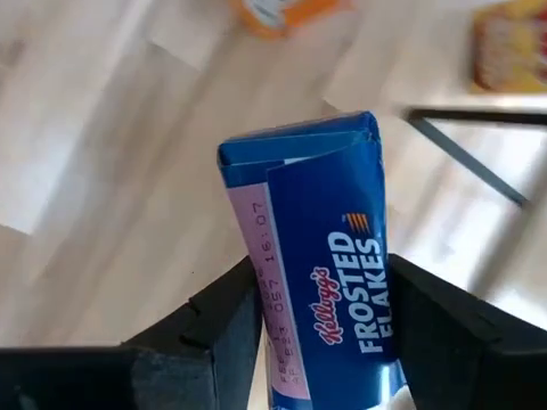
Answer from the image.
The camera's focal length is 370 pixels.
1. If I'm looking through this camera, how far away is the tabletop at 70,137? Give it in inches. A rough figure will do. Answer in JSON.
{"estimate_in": 9}
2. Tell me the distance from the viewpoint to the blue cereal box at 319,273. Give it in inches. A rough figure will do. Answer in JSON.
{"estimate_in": 3}
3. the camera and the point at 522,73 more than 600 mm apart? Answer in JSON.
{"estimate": false}
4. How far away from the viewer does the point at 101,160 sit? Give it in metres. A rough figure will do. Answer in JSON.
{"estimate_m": 0.24}
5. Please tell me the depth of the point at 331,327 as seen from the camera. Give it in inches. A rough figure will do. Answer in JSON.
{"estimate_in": 3}
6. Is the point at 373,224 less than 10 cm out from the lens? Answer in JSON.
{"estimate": true}
